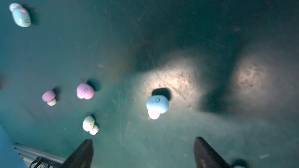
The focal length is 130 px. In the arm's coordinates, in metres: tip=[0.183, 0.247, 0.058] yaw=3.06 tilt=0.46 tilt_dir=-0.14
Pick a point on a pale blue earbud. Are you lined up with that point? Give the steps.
Pale blue earbud: at (158, 104)
Where the gripper would land: (153, 114)
Error right in the image ≈ 0.003 m
Error up in the image ≈ 0.011 m
Image right, in the arm's axes = (cos(yaw), sin(yaw)) = (cos(3.06), sin(3.06)) = (-0.997, 0.082)
Image up, in the arm's axes = (-sin(yaw), cos(yaw)) = (-0.082, -0.997)
Move = error right * image right + error up * image up = 0.003 * (-0.997, 0.082) + 0.011 * (-0.082, -0.997) = (-0.004, -0.011) m
Goal = tip + move = (0.183, 0.247) + (-0.004, -0.011) = (0.179, 0.236) m
Distance to move = sqrt((-0.004)^2 + (-0.011)^2) = 0.012 m
Lined up (within 0.02 m)? 0.012 < 0.02, so yes
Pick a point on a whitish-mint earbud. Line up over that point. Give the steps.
Whitish-mint earbud: at (89, 124)
Where the gripper would land: (153, 114)
Error right in the image ≈ -0.094 m
Error up in the image ≈ -0.056 m
Image right, in the arm's axes = (cos(yaw), sin(yaw)) = (cos(3.06), sin(3.06)) = (-0.997, 0.082)
Image up, in the arm's axes = (-sin(yaw), cos(yaw)) = (-0.082, -0.997)
Move = error right * image right + error up * image up = -0.094 * (-0.997, 0.082) + (-0.056) * (-0.082, -0.997) = (0.098, 0.048) m
Goal = tip + move = (0.183, 0.247) + (0.098, 0.048) = (0.281, 0.295) m
Distance to move = sqrt(0.098^2 + 0.048^2) = 0.109 m
Lined up before the move (within 0.02 m)? 0.109 >= 0.02, so no
